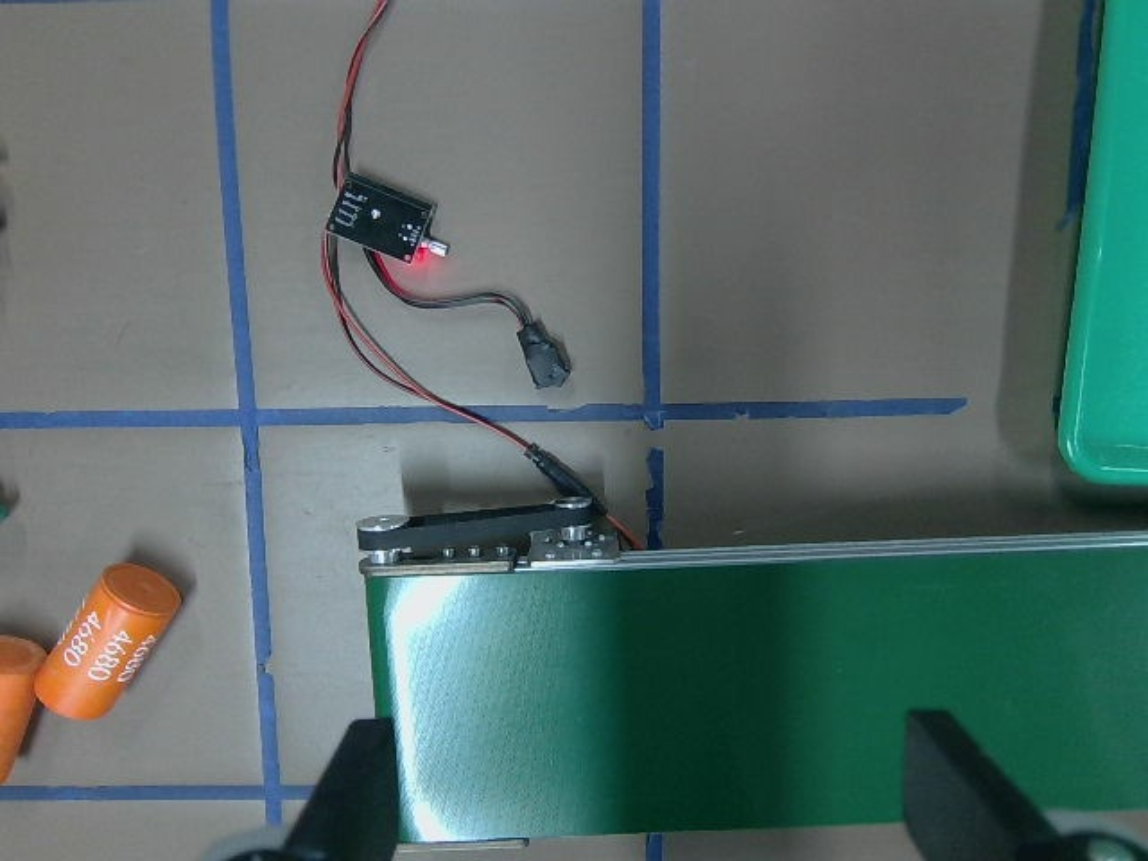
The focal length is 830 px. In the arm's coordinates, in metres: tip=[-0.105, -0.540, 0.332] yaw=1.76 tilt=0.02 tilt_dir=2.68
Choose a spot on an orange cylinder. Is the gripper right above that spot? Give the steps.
Orange cylinder: pixel (126, 614)
Spot straight below the gripper: (597, 475)
Offset right in the image ~ -0.266 m
Offset up in the image ~ -0.066 m
Image right, in the arm's axes = (cos(yaw), sin(yaw)) = (cos(1.76), sin(1.76)) = (-0.188, 0.982)
Image up, in the arm's axes = (-sin(yaw), cos(yaw)) = (-0.982, -0.188)
Move = offset right * image right + offset up * image up = -0.266 * (-0.188, 0.982) + (-0.066) * (-0.982, -0.188) = (0.115, -0.249) m
Target = tip + move = (-0.105, -0.540) + (0.115, -0.249) = (0.010, -0.789) m
Distance to move = sqrt(0.115**2 + (-0.249)**2) = 0.274 m
Lined up (within 0.02 m)? 0.274 >= 0.02, so no
